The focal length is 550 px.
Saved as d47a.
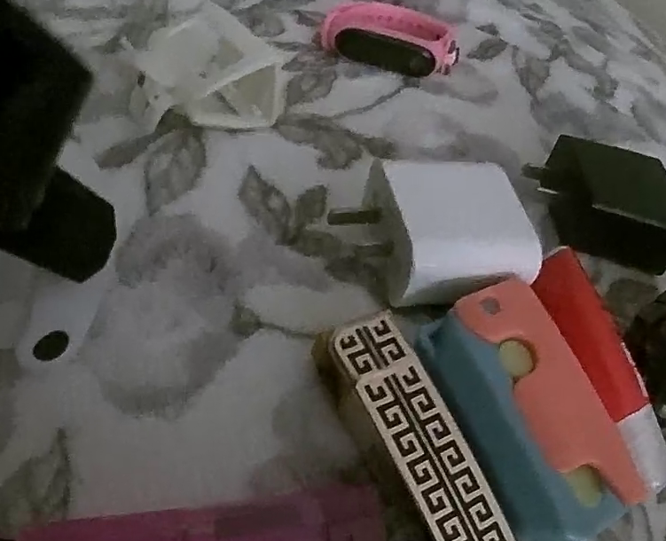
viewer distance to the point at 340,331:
0.135 m.
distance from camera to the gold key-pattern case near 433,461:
0.120 m.
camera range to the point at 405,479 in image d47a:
0.116 m.
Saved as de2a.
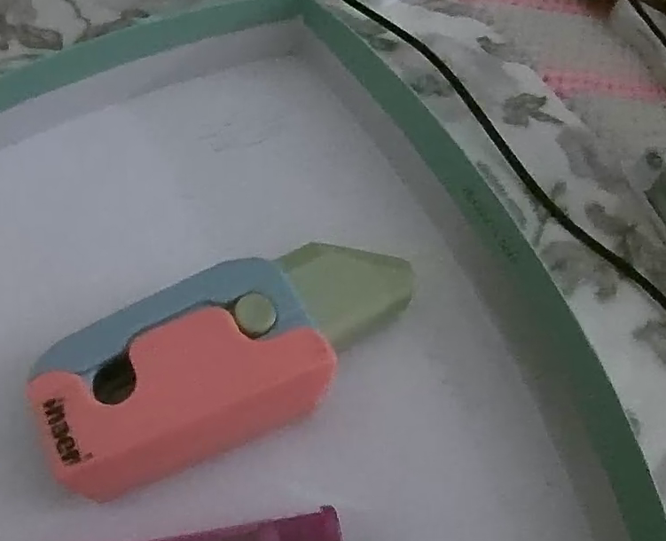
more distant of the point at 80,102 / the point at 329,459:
The point at 80,102.
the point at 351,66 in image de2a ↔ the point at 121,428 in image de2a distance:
0.147 m.
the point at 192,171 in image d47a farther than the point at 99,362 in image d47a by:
0.048 m.
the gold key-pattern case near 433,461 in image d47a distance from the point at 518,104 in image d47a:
0.193 m.
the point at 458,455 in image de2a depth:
0.138 m.
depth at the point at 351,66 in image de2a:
0.191 m.
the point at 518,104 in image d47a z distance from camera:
0.249 m.
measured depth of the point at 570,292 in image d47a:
0.152 m.
